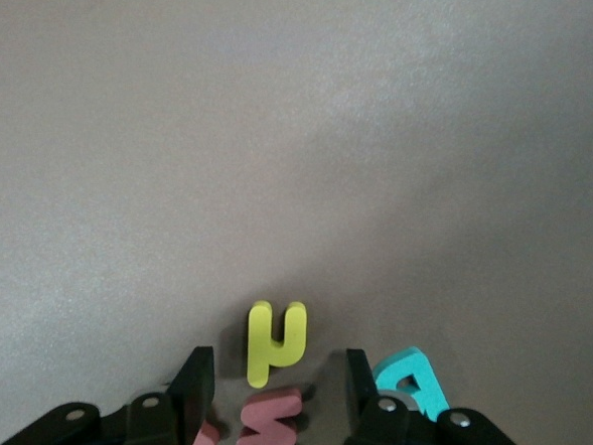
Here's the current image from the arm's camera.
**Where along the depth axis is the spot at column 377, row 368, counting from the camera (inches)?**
6.3 in.

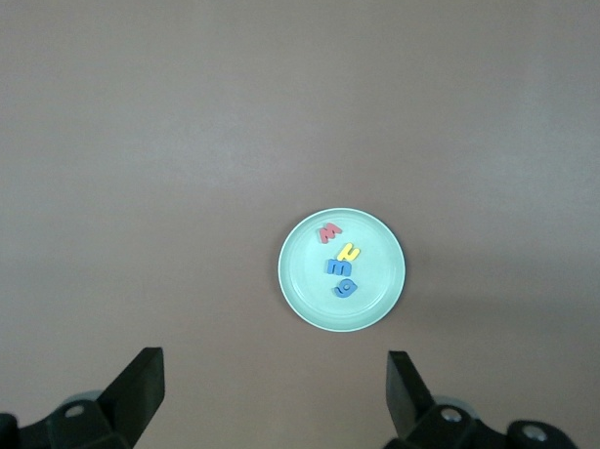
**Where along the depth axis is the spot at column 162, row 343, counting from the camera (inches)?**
26.1 in.

